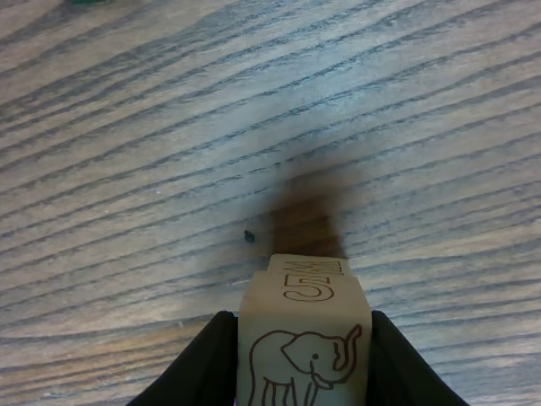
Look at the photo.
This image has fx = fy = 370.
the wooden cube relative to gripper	Right: 0.5 cm, up: 1.0 cm, back: 0.5 cm
